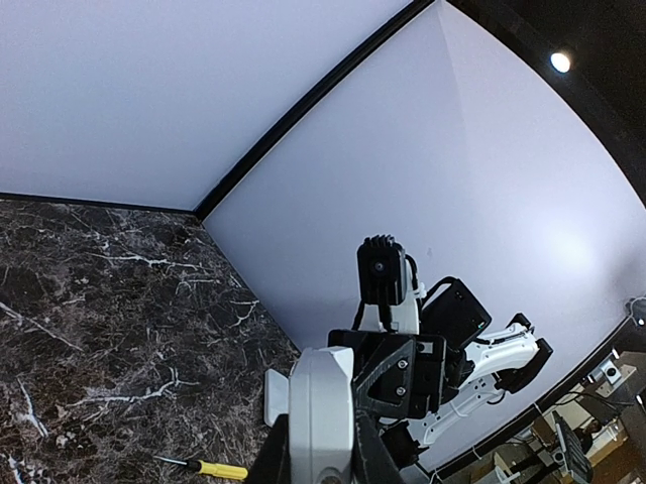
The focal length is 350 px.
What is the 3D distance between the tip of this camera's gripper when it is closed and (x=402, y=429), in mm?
605

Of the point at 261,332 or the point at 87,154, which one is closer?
the point at 87,154

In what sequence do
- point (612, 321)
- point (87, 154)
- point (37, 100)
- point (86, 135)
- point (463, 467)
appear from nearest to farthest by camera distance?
point (37, 100), point (86, 135), point (87, 154), point (612, 321), point (463, 467)

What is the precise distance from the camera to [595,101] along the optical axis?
5.752ft

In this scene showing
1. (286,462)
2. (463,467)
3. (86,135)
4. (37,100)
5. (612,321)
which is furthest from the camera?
(463,467)

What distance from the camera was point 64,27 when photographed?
1.005ft

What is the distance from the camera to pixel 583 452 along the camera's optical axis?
692 mm

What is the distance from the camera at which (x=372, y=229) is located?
84.8 cm

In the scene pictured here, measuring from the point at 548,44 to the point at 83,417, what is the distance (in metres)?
2.970

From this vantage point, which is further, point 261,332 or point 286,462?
point 261,332

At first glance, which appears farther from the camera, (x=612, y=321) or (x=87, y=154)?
(x=612, y=321)

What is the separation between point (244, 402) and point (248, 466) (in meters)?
0.122

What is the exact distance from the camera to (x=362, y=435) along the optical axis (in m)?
0.076

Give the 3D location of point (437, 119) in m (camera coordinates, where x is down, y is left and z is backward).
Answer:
(-0.309, -0.308, -0.791)

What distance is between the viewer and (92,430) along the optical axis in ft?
0.977

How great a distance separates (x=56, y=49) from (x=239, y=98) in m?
0.431

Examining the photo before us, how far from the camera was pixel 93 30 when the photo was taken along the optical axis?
345 mm

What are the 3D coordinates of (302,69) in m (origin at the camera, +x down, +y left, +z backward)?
(-0.424, 0.029, -0.771)

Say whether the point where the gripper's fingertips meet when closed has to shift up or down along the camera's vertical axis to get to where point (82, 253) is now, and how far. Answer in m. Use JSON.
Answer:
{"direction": "up", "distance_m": 0.037}

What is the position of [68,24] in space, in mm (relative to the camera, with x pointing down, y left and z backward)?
(-285, 321, -308)

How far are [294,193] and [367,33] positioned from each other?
1.595 feet

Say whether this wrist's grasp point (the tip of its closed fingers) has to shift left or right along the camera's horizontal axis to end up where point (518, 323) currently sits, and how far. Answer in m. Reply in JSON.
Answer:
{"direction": "right", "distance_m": 0.336}

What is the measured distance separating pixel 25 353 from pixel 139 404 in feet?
0.532

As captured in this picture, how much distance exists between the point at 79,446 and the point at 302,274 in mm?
686

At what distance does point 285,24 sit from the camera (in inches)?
23.70

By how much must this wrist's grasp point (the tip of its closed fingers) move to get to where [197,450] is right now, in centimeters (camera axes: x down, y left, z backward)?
(22.7, 16.1, -30.2)

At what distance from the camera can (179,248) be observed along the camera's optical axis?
0.731m
